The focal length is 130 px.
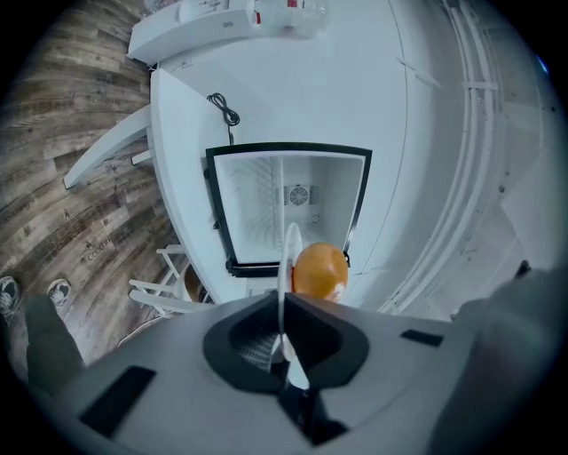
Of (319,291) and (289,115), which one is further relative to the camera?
(289,115)

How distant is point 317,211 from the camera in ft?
2.07

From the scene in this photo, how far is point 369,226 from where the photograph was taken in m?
1.28

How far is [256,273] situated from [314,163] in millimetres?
493

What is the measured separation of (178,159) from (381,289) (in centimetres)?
298.9

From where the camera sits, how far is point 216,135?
37.7 centimetres

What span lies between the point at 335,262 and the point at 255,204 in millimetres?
502

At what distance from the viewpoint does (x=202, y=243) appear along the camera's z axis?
326 mm

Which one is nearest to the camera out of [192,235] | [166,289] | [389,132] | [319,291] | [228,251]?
[319,291]

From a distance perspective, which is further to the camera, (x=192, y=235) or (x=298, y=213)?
(x=298, y=213)

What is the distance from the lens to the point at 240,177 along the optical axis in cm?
51.5

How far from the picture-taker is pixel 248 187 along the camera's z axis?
0.54m

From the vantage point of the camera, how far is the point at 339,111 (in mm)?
579

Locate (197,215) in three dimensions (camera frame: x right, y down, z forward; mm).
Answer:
(-217, -32, 304)

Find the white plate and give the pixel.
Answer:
(291, 254)

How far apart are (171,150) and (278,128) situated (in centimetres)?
58.7

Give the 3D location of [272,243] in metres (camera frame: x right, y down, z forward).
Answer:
(-0.048, 0.068, 0.572)

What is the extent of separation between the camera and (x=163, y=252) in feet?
2.67
